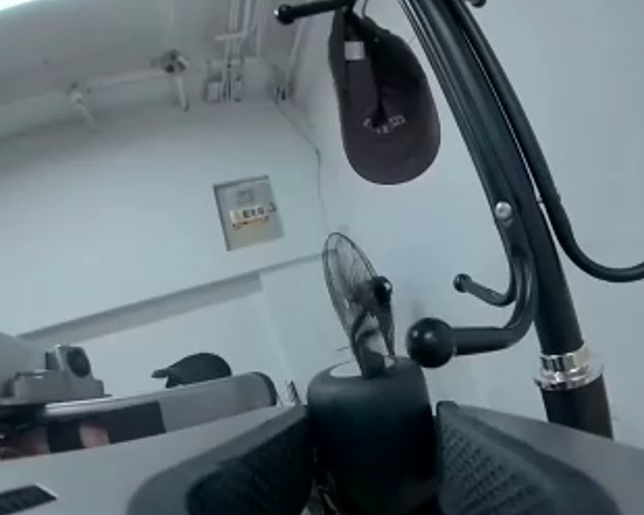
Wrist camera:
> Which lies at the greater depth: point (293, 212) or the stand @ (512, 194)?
point (293, 212)
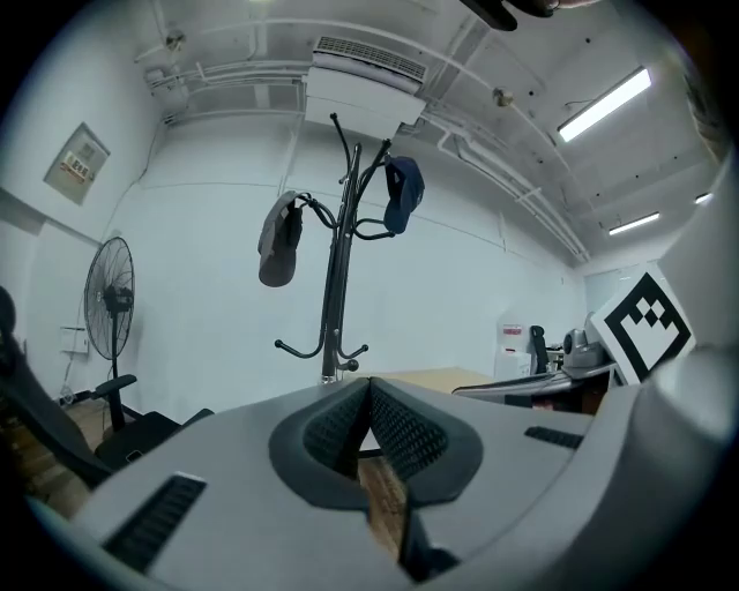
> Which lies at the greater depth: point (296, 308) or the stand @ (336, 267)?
point (296, 308)
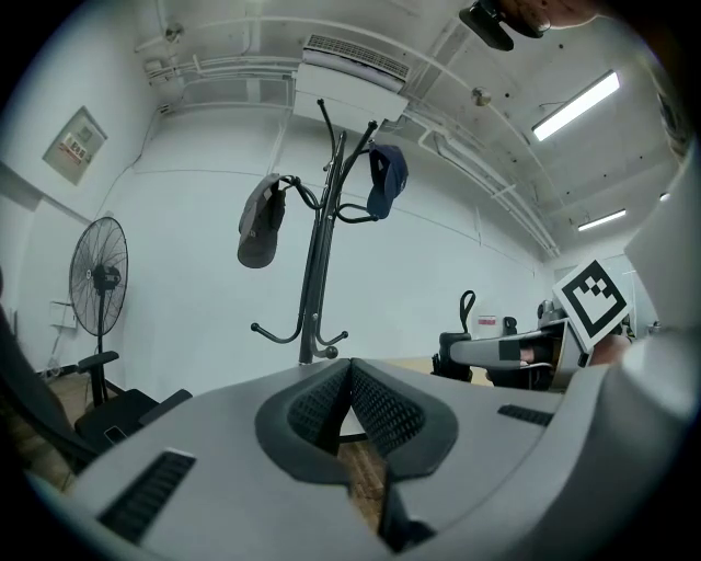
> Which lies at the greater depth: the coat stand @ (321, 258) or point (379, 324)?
point (379, 324)
